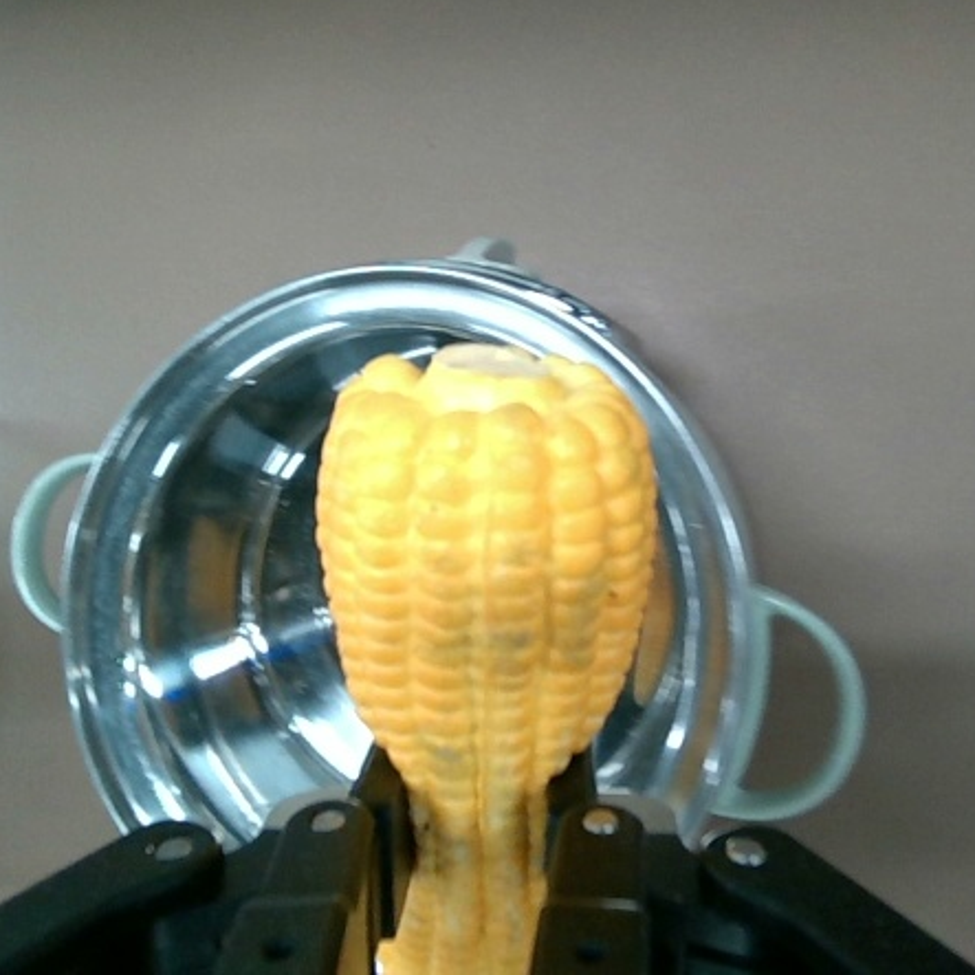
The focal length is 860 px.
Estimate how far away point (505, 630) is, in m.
0.12
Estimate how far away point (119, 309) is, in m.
0.46
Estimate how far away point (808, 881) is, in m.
0.10
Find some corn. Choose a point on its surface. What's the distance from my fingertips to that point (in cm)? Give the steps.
Where the fingertips would meet: at (491, 760), depth ≈ 16.4 cm
Corn: at (485, 485), depth ≈ 11.7 cm
Ahead = object depth - fingertip depth = 11.7 - 16.4 = -4.7 cm
Right of the fingertips ≈ 0.2 cm
Down from the fingertips ≈ -5.5 cm
Total distance = sqrt(ahead^2 + right^2 + down^2) = sqrt((-4.7)^2 + 0.2^2 + (-5.5)^2) = 7.2 cm
